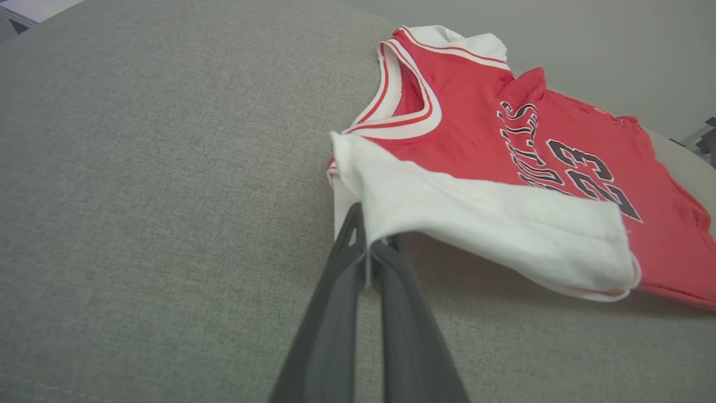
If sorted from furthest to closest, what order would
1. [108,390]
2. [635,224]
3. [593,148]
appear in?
[593,148], [635,224], [108,390]

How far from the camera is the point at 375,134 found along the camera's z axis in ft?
0.711

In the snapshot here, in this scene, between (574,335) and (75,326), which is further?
(574,335)

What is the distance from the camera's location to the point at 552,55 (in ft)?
1.985

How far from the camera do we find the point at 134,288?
0.138m

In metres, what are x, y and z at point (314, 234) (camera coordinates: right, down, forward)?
(-0.027, 0.027, 0.175)

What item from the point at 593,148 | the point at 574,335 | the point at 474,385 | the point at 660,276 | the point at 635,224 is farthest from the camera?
the point at 593,148

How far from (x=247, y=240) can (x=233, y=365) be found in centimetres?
6.5

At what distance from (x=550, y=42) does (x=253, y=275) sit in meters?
0.752

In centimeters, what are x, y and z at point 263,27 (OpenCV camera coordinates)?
(-9.7, -17.2, 28.2)

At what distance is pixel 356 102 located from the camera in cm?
24.6

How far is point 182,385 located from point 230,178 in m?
0.115

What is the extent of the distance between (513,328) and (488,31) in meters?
0.635

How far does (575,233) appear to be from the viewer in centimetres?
10.9

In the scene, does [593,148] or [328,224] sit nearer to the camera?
[328,224]

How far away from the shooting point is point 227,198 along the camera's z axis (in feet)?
0.565

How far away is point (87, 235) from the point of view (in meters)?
0.142

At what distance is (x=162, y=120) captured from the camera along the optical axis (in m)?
0.189

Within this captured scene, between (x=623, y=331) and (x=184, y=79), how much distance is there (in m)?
0.394

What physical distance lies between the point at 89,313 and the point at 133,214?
0.054 metres

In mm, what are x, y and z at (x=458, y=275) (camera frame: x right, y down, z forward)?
(70, 57, 186)

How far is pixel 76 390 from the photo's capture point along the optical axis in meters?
0.111
